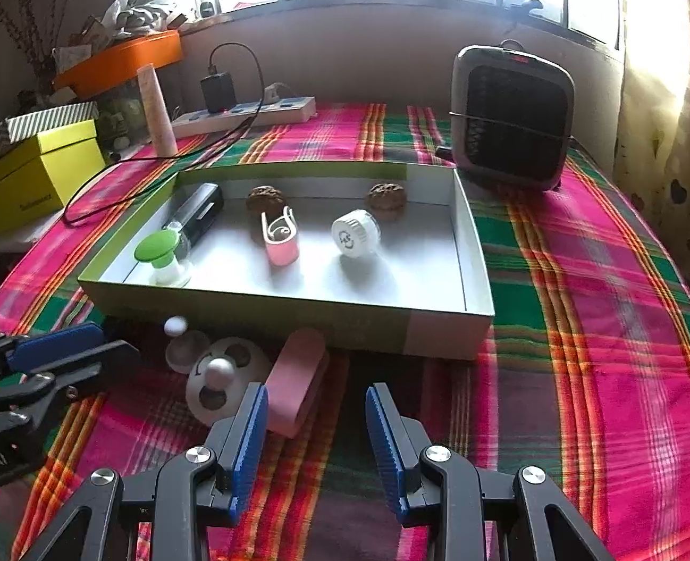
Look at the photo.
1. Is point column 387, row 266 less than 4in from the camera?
No.
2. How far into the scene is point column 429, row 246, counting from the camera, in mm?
217
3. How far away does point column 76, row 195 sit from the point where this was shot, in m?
0.361
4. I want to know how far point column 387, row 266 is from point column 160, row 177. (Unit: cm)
31.4
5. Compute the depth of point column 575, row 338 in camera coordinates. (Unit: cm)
16.0
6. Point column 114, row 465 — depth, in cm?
11.4
